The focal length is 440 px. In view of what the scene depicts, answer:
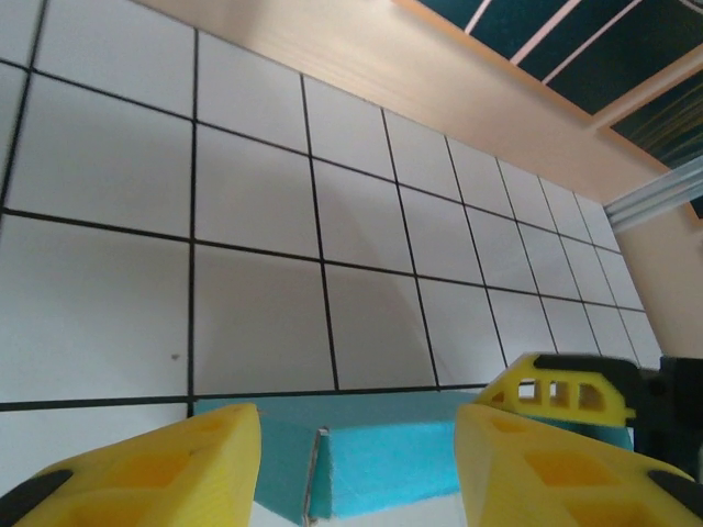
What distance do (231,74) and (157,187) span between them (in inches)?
5.37

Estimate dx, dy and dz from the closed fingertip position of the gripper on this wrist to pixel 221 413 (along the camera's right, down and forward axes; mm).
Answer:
(-26, -6, -10)

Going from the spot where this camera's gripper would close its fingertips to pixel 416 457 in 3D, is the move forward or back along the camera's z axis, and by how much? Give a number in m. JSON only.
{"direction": "forward", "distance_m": 0.059}

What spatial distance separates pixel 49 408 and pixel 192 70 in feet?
0.85

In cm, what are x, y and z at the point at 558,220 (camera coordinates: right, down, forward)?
(30.1, -6.6, 62.2)

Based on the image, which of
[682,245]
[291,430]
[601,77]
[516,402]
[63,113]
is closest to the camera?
[291,430]

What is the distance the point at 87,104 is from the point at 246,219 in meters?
0.12

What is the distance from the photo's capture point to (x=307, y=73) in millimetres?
415

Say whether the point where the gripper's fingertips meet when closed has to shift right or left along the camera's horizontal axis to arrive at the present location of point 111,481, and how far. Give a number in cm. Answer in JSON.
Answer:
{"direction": "left", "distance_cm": 3.6}

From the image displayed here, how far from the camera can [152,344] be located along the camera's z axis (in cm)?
24.4

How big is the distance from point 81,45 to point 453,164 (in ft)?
1.24

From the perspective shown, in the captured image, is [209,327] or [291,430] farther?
[209,327]

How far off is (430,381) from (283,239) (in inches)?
6.47

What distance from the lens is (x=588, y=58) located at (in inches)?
17.53

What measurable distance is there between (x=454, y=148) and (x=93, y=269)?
420 millimetres

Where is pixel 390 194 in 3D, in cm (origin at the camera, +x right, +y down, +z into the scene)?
(4.0, -6.9, 42.1)

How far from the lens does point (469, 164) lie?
1.757 feet

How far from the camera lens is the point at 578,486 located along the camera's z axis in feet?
0.19

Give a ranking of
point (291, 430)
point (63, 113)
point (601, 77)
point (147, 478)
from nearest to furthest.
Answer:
point (147, 478) → point (291, 430) → point (63, 113) → point (601, 77)

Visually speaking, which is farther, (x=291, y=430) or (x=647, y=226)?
(x=647, y=226)

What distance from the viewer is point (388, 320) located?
355 mm

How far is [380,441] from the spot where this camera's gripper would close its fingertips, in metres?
0.06

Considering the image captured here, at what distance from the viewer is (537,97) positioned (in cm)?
48.8

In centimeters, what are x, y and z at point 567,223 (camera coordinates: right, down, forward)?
(32.0, -6.2, 63.4)

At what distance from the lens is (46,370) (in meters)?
0.21

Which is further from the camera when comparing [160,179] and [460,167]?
[460,167]

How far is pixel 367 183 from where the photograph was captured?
408 millimetres
